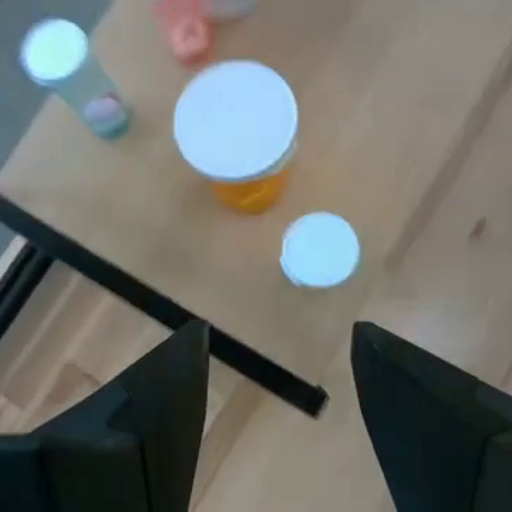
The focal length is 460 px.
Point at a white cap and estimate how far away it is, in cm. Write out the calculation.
Pixel: (319, 256)
Opposite edges: (282, 249), (359, 249)
Span in pixels = 359 − 282 = 77 px
Actual span ≈ 2.6 cm
Depth = focal length × actual span / span in pixels = 460 × 2.6 / 77 = 15.5 cm
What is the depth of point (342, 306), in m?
0.213
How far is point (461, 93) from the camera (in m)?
0.224
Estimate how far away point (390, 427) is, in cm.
8.4
